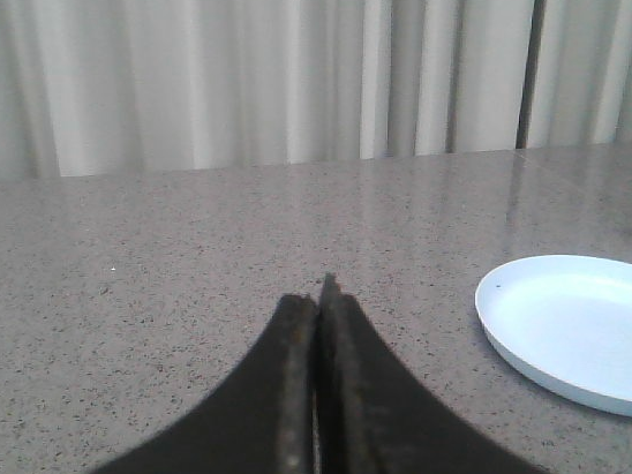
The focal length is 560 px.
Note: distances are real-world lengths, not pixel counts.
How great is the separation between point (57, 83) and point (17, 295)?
337mm

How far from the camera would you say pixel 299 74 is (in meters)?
0.75

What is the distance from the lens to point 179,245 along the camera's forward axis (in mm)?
572

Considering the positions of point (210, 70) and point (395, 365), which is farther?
point (210, 70)

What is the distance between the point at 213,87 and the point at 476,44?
379 millimetres

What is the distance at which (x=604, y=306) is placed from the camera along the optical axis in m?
0.45

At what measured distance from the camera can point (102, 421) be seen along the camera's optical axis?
1.160 ft

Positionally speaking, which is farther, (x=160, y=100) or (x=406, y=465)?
(x=160, y=100)

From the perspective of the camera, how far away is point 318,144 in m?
0.82

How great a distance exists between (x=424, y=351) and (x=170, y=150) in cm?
51.3

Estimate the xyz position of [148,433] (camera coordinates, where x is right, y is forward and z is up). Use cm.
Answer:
(-9.9, 34.4, -11.5)

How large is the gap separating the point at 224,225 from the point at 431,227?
223mm

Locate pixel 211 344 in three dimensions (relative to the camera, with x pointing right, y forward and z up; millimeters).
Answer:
(-77, 421, -78)

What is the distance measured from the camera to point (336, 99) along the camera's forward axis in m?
0.80

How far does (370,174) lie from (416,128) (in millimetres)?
130

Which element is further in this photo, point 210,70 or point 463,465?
point 210,70

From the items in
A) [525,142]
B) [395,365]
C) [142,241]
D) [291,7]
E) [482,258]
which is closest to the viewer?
[395,365]

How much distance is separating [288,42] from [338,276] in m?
0.38

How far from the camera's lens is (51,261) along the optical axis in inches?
21.46

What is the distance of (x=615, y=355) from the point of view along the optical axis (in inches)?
15.64

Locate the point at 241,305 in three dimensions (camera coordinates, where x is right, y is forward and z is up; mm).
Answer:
(-61, 469, -56)

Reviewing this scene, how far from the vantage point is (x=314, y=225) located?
61.1cm

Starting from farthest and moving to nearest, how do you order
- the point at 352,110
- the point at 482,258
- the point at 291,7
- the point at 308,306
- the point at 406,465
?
the point at 352,110 → the point at 291,7 → the point at 482,258 → the point at 308,306 → the point at 406,465
